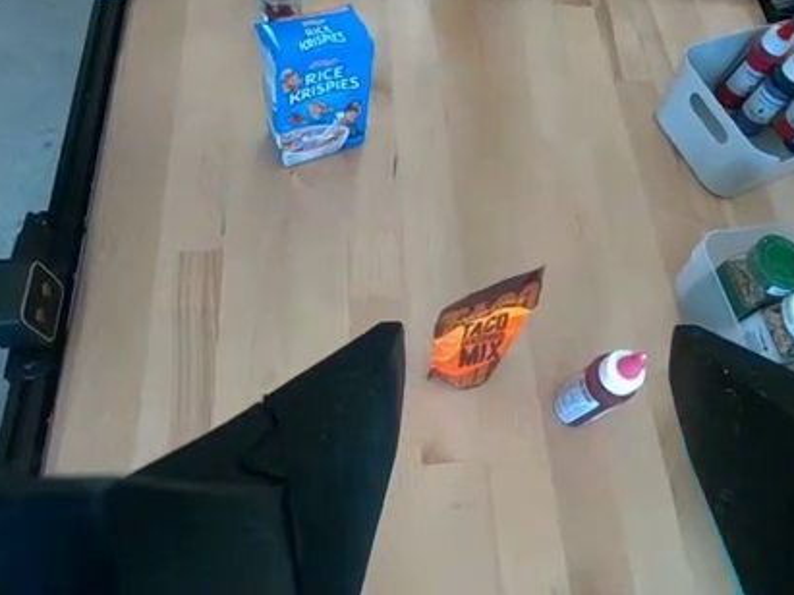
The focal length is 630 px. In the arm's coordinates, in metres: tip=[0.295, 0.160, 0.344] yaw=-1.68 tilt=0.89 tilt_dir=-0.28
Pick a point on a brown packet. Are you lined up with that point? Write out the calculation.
Brown packet: pixel (482, 319)
Spot straight below the gripper: (394, 530)
Gap right in the picture ≈ 0.042 m
Gap up in the picture ≈ 0.121 m
Picture right, in the arm's axes = (cos(yaw), sin(yaw)) = (cos(-1.68), sin(-1.68)) = (-0.109, -0.994)
Picture up, in the arm's axes = (-sin(yaw), cos(yaw)) = (0.994, -0.109)
Move = gap right × picture right + gap up × picture up = 0.042 × (-0.109, -0.994) + 0.121 × (0.994, -0.109) = (0.116, -0.055) m
Goal = tip + move = (0.295, 0.160) + (0.116, -0.055) = (0.411, 0.105) m
Length of the move = √(0.116² + (-0.055)²) = 0.128 m
Lined up (within 0.02 m)? 0.128 ≥ 0.02, so no
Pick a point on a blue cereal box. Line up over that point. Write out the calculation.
Blue cereal box: pixel (319, 43)
Spot straight below the gripper: (394, 530)
Gap right in the picture ≈ -0.083 m
Gap up in the picture ≈ 0.299 m
Picture right, in the arm's axes = (cos(yaw), sin(yaw)) = (cos(-1.68), sin(-1.68)) = (-0.109, -0.994)
Picture up, in the arm's axes = (-sin(yaw), cos(yaw)) = (0.994, -0.109)
Move = gap right × picture right + gap up × picture up = -0.083 × (-0.109, -0.994) + 0.299 × (0.994, -0.109) = (0.306, 0.050) m
Goal = tip + move = (0.295, 0.160) + (0.306, 0.050) = (0.601, 0.210) m
Length of the move = √(0.306² + 0.050²) = 0.310 m
Lined up before the move (within 0.02 m)? 0.310 ≥ 0.02, so no
